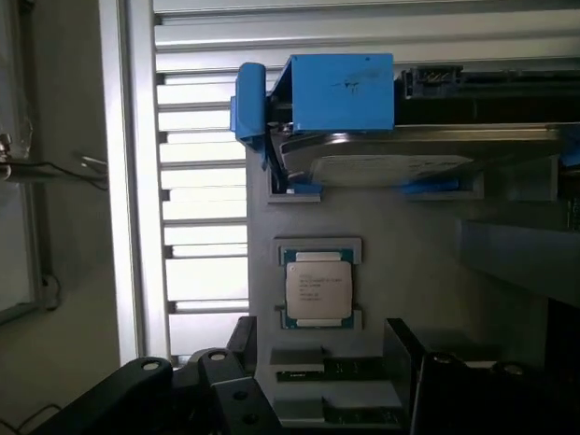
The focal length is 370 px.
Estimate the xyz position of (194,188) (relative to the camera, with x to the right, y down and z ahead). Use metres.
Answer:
(-0.067, -0.021, 0.258)

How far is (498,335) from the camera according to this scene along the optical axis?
0.245 m

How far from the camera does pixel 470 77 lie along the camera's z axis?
0.321 ft

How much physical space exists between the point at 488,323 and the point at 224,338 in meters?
0.182

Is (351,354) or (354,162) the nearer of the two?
(354,162)

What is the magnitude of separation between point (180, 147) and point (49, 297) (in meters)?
1.077

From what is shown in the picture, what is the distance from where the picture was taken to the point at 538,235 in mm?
164

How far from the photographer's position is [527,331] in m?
0.242

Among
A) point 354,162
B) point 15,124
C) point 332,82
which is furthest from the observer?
point 15,124

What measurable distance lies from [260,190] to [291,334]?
0.327ft

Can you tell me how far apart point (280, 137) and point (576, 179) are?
0.186m

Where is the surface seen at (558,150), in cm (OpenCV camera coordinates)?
(9.0, -2.2, 12.2)

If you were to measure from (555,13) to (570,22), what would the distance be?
0.012 m

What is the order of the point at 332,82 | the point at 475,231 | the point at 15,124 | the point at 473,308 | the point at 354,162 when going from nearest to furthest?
the point at 332,82 < the point at 354,162 < the point at 475,231 < the point at 473,308 < the point at 15,124

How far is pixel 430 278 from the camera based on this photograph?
0.810 feet

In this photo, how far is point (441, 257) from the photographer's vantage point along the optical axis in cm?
24.6

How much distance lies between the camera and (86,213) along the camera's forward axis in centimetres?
108.3

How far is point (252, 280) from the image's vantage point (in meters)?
0.249

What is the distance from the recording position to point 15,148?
957mm

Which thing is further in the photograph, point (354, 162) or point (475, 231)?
point (475, 231)

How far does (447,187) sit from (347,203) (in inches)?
2.46

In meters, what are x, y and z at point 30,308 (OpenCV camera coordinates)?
(-0.717, 0.252, 1.000)

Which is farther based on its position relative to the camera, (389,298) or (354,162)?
(389,298)
